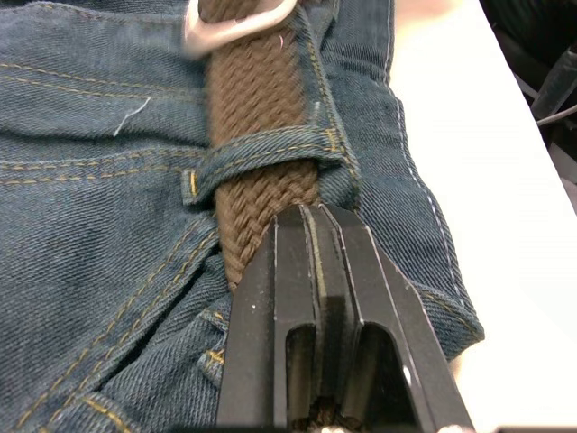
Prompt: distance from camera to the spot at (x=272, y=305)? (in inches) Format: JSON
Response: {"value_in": 2.3}

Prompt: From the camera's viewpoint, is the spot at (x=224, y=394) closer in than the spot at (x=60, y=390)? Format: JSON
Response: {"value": true}

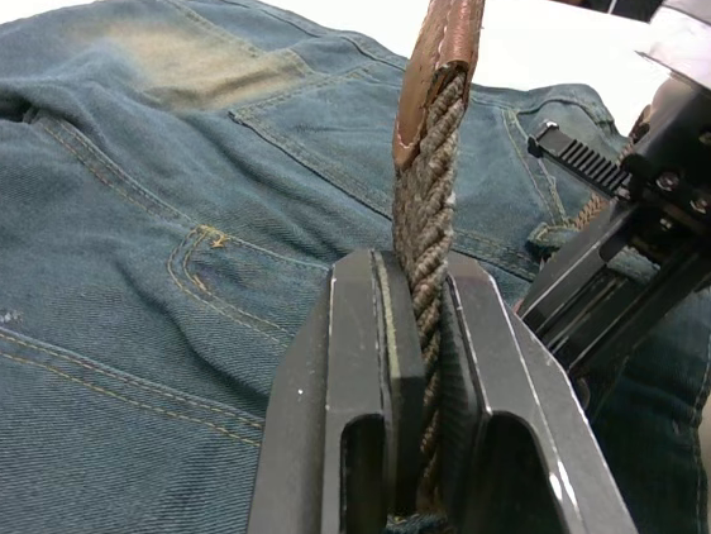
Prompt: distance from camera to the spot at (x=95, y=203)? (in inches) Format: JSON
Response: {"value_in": 10.3}

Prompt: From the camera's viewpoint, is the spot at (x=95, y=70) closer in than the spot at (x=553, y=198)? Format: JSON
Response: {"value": false}

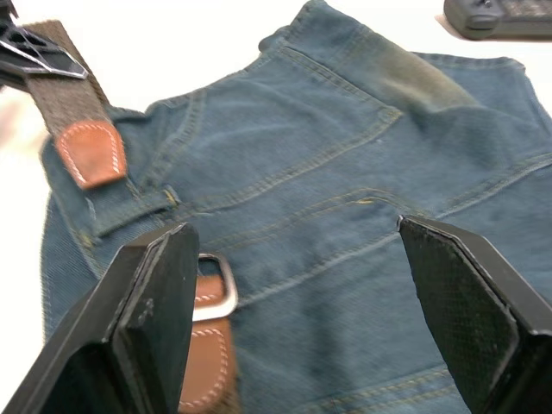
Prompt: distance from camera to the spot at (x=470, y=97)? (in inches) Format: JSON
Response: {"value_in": 10.7}

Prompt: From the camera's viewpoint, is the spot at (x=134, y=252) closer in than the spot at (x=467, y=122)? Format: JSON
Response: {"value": true}

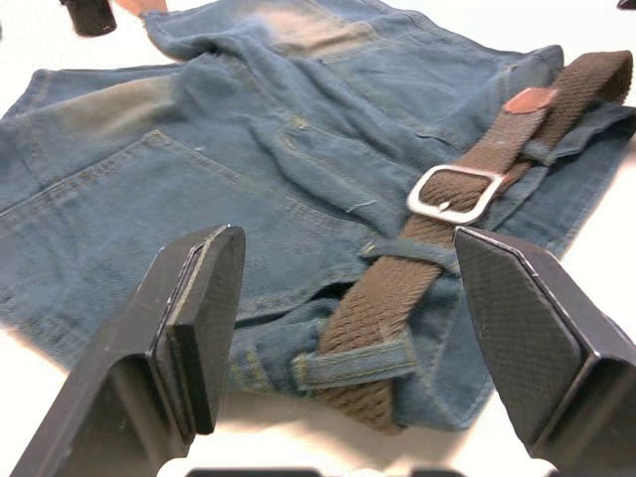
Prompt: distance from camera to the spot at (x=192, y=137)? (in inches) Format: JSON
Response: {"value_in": 13.0}

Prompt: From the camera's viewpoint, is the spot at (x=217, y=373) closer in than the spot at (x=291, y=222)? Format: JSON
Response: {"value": true}

